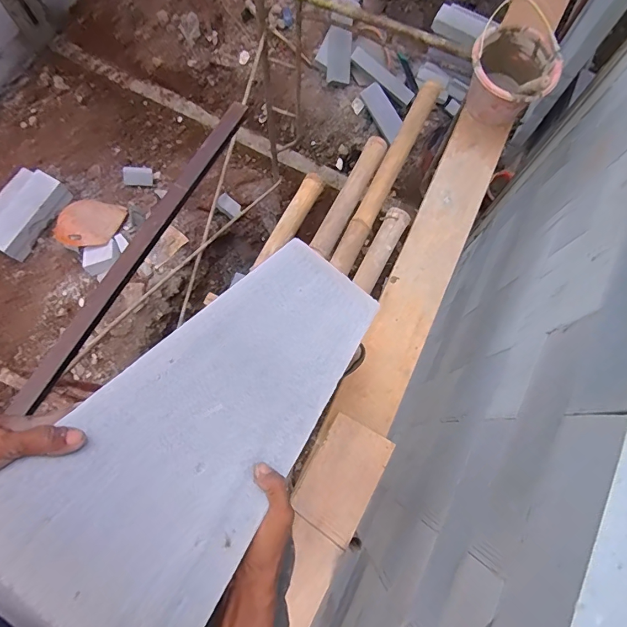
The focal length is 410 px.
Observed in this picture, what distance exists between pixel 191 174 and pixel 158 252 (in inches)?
46.44

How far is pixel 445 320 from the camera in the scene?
2.314 m

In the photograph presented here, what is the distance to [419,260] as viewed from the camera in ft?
4.214

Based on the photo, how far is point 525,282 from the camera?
1.421 meters

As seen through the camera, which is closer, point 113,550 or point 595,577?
point 113,550

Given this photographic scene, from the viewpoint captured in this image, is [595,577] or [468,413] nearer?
[595,577]

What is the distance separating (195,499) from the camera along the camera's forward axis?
0.374m

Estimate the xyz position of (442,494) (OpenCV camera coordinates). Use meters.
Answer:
(0.389, 0.545, 1.243)

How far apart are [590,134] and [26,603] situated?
1873 mm

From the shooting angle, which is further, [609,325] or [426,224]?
[426,224]

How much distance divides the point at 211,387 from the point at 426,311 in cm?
90.5

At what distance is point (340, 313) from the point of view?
2.176ft

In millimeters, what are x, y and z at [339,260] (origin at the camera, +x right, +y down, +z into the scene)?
(82, -166, 1289)

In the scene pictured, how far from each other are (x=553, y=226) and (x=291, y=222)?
35.23 inches

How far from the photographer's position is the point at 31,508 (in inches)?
12.18

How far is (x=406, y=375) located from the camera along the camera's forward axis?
1.190m

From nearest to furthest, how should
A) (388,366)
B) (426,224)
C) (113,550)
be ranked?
1. (113,550)
2. (388,366)
3. (426,224)

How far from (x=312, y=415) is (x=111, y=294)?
0.968 meters

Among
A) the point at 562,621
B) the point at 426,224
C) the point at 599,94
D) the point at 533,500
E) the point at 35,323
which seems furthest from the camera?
the point at 35,323

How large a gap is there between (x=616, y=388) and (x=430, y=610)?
66.3cm

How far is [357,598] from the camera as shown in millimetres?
1536

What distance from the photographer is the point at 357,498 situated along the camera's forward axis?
1067 mm

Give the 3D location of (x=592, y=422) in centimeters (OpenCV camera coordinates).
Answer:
(50.9, 19.9, 75.4)
